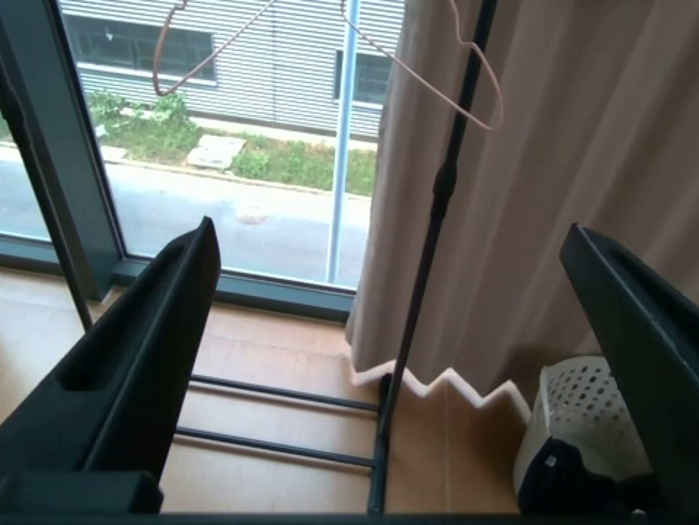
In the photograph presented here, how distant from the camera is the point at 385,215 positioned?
1020 mm

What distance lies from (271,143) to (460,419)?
893 mm

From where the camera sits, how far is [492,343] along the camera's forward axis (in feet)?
4.01

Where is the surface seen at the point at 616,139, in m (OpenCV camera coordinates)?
(0.474, -0.219, 0.820)

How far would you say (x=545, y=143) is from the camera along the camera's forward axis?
0.86m

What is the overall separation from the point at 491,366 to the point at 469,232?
43.5 centimetres

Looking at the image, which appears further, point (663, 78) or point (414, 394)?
point (414, 394)

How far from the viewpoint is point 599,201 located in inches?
35.34

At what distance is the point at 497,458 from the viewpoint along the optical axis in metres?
1.18

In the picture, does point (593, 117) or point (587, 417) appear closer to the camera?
point (593, 117)

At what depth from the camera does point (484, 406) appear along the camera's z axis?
50.61 inches

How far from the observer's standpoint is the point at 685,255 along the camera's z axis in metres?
0.94

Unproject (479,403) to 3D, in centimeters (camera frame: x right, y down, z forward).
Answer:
(36.2, 39.0, 129.7)

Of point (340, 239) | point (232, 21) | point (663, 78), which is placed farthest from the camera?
point (340, 239)

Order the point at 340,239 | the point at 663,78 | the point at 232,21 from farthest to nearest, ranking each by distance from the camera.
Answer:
the point at 340,239
the point at 232,21
the point at 663,78

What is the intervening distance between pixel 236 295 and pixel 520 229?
85.8 centimetres

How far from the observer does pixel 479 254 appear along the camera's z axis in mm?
1048

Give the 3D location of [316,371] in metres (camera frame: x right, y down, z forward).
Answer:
(-0.089, 0.298, 1.296)

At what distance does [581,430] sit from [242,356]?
0.91 metres

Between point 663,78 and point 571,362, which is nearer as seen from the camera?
point 663,78

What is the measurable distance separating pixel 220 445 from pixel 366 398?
38.4 centimetres

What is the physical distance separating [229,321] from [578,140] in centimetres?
101.3

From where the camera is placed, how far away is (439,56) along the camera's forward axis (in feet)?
2.63
